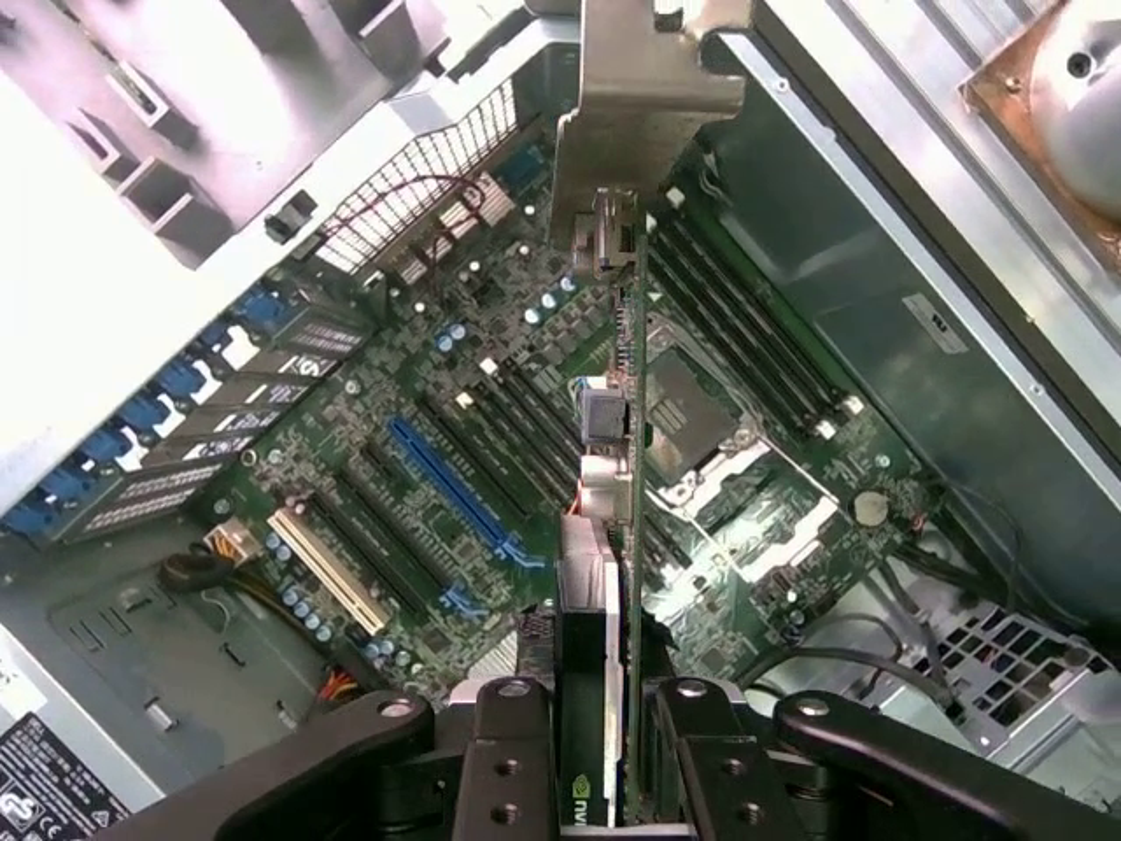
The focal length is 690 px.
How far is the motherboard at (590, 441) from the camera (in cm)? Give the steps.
Real size ≈ 31.4 cm
Edge pixels: (338, 644), (777, 292)
Apparent size = √((777 − 338)² + (644 − 292)²) = 563 px
Depth = focal length × real size ÷ apparent size = 690 × 31.4 ÷ 563 = 38.5 cm
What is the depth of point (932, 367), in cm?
29.8
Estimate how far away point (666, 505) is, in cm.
38.3
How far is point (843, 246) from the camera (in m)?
0.28
